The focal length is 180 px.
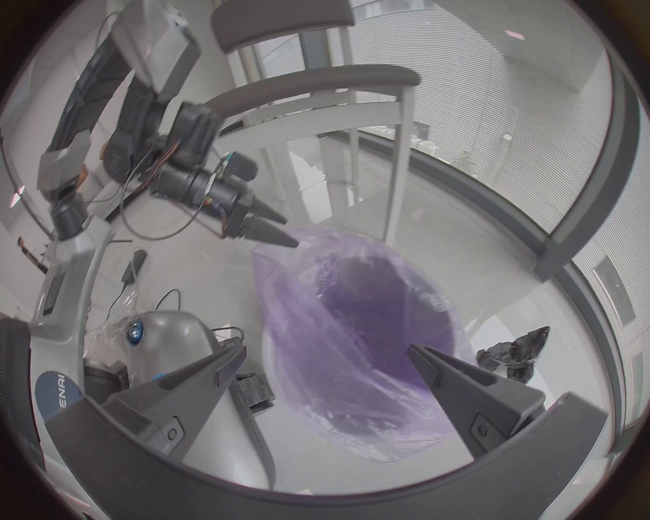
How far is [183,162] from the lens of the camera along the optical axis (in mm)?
154

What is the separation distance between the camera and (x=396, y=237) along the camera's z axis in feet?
1.765

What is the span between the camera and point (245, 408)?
191 millimetres

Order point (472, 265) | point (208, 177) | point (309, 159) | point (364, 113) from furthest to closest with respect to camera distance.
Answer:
point (309, 159) → point (472, 265) → point (364, 113) → point (208, 177)

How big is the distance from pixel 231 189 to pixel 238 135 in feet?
0.379

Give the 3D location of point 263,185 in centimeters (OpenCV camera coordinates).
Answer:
(-32.3, -40.3, 87.0)

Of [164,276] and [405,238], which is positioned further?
[164,276]

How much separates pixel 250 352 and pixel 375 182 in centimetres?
77.6

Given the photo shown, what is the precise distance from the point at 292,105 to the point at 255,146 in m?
0.364

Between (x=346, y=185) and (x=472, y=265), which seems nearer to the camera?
(x=472, y=265)

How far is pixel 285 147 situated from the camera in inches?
44.45

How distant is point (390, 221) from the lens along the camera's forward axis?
43.0 centimetres

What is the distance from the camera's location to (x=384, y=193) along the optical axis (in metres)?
0.670

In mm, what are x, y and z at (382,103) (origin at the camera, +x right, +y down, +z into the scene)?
(92, -246, 210)

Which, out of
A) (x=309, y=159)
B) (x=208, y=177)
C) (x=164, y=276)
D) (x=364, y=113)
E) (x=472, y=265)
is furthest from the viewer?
(x=309, y=159)

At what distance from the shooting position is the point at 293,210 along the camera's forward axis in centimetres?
70.0

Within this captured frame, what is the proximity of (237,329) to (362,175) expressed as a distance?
793 millimetres

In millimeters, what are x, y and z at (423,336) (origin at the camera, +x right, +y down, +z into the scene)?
(135, 102, 206)

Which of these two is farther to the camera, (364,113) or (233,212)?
(364,113)

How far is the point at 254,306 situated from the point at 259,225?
0.334 metres

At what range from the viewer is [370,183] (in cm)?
71.9

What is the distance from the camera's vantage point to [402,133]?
0.820 ft

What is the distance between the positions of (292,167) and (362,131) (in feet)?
1.763
